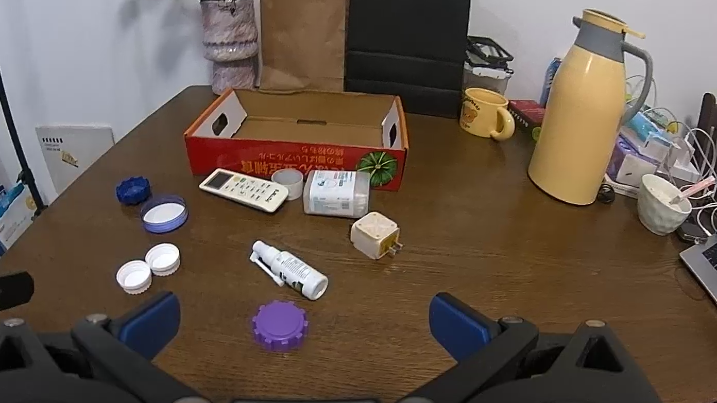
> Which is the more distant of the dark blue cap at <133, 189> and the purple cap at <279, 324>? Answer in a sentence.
In terms of distance to the camera, between the dark blue cap at <133, 189> and the purple cap at <279, 324> the larger belongs to the dark blue cap.
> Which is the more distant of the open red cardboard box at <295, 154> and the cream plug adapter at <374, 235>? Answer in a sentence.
In terms of distance to the camera, between the open red cardboard box at <295, 154> and the cream plug adapter at <374, 235> the larger belongs to the open red cardboard box.
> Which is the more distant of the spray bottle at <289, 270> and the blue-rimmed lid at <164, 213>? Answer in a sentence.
In terms of distance to the camera, between the spray bottle at <289, 270> and the blue-rimmed lid at <164, 213> the larger belongs to the blue-rimmed lid.
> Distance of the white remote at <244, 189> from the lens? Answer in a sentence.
Along the camera's viewing axis, the white remote at <244, 189> is 52.2 centimeters out.
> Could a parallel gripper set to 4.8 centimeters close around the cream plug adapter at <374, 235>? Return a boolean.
False
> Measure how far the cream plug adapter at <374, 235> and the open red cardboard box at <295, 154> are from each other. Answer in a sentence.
The distance from the cream plug adapter at <374, 235> to the open red cardboard box at <295, 154> is 17.9 centimeters.
